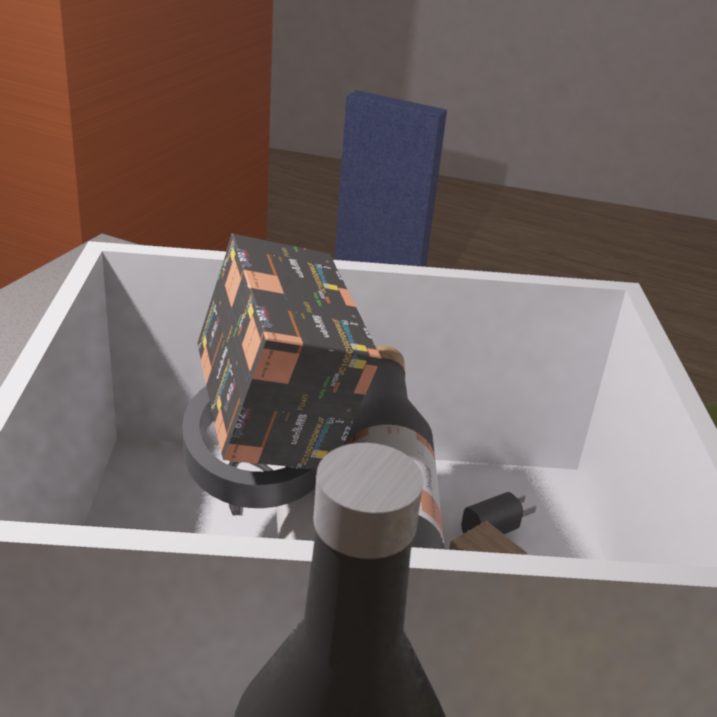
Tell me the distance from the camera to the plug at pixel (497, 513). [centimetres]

65.3 centimetres

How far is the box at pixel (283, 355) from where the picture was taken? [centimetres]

48.3 centimetres

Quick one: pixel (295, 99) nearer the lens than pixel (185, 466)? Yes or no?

no

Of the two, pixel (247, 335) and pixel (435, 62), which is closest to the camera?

pixel (247, 335)

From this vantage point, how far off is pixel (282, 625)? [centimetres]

42.9 centimetres

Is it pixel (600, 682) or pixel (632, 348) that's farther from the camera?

pixel (632, 348)

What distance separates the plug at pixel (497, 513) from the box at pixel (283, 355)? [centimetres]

24.7 centimetres

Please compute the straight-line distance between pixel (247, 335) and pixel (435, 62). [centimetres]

338.6 centimetres

